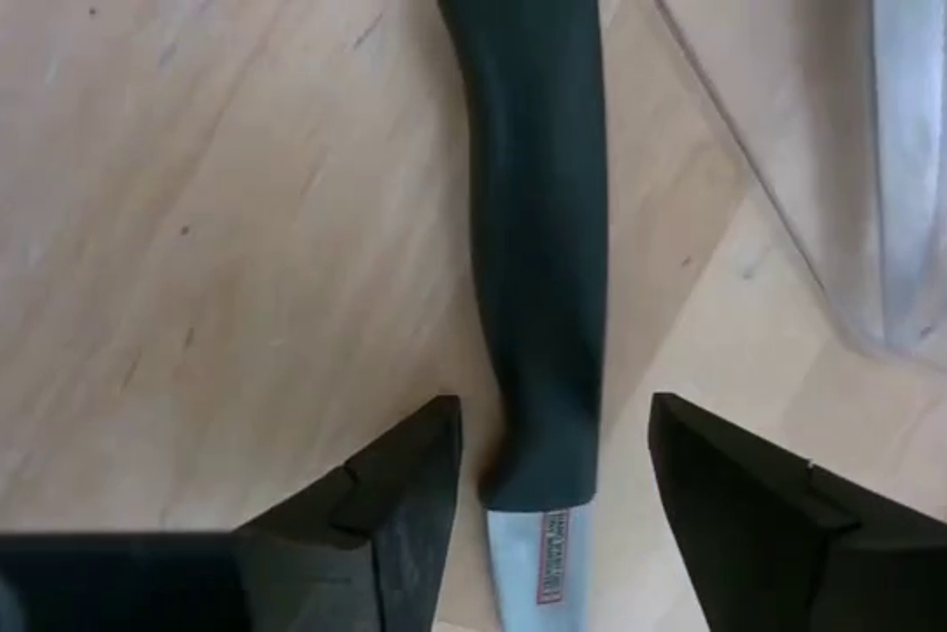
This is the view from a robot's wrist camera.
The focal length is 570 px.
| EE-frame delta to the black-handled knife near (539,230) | Left: 0.003 m, then up: 0.035 m, then forward: 0.002 m. |
